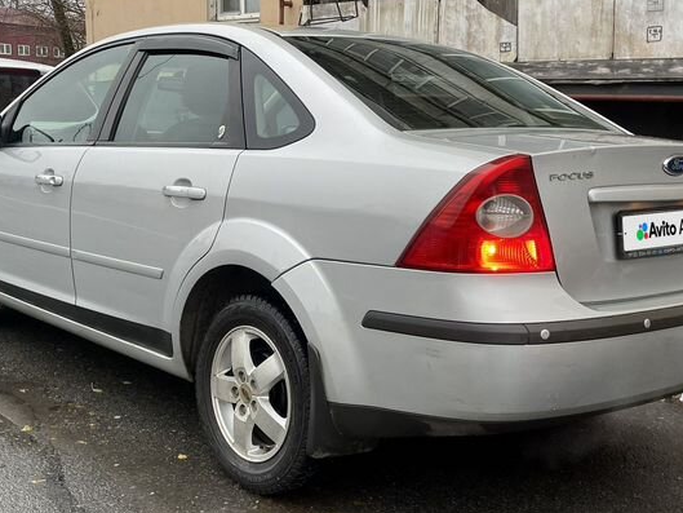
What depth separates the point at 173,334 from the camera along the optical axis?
3.38m

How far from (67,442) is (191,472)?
0.60m

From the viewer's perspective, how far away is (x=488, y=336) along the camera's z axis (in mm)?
2425

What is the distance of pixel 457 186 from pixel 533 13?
22.8 feet

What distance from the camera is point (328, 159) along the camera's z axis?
282cm

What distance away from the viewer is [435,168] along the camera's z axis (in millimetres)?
2541

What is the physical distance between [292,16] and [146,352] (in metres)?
8.98

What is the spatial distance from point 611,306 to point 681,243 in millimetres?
388

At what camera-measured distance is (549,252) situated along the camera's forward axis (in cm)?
252

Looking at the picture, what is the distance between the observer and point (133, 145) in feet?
12.1

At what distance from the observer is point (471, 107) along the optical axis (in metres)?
3.26

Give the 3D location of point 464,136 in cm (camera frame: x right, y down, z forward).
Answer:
(39, -38, 287)

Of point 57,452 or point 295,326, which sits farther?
point 57,452

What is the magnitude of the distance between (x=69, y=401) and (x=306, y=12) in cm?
826

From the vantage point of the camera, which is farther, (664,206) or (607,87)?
(607,87)

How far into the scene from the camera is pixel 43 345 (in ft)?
16.2

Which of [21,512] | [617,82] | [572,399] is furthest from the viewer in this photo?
[617,82]

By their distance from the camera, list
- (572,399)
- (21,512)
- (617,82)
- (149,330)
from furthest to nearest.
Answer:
(617,82)
(149,330)
(21,512)
(572,399)

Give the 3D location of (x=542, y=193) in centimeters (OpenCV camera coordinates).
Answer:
(57, -18, 252)

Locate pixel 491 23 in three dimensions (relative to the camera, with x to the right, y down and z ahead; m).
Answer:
(1.56, -2.43, 9.33)

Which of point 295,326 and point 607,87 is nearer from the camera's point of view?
point 295,326

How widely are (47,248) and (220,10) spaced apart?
9807 mm

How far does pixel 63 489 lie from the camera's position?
10.3 ft
